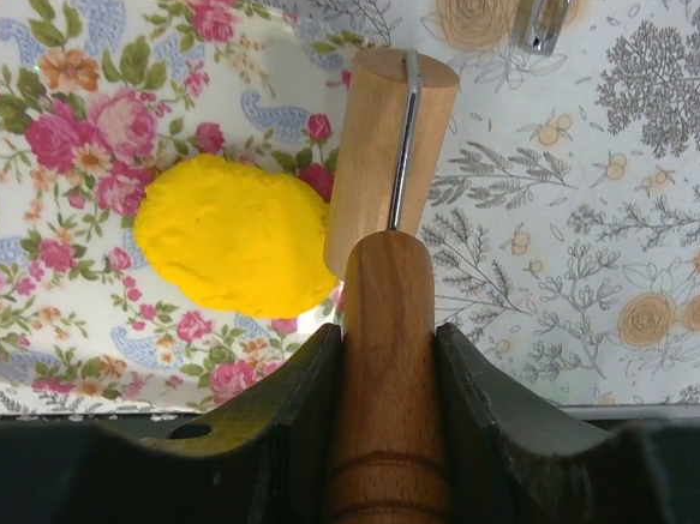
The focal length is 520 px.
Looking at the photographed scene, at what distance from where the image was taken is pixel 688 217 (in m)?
0.299

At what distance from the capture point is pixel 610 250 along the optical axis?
0.993 feet

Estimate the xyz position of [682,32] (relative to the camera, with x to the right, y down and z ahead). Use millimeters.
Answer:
(178, -123, 265)

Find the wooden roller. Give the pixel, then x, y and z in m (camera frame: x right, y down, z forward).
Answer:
(387, 158), at (0.014, -0.039, 0.195)

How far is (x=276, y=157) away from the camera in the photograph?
0.878 feet

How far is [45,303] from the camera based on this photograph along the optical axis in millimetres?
284

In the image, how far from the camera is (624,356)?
32.8cm

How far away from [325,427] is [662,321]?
0.290m

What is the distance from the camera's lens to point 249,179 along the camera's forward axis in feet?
0.843

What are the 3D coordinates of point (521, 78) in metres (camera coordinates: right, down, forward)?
(0.090, -0.097, 0.267)

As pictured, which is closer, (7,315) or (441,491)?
(441,491)

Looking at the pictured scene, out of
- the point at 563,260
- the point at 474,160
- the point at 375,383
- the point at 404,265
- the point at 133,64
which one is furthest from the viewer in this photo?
the point at 563,260

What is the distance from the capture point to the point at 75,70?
24.9cm

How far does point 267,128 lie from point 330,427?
7.12 inches

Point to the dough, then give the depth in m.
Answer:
(232, 238), 0.262 m

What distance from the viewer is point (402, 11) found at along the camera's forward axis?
0.253 metres

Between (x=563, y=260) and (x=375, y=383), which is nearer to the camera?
(x=375, y=383)

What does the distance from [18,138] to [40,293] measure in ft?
0.259

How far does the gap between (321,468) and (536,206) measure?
0.731ft
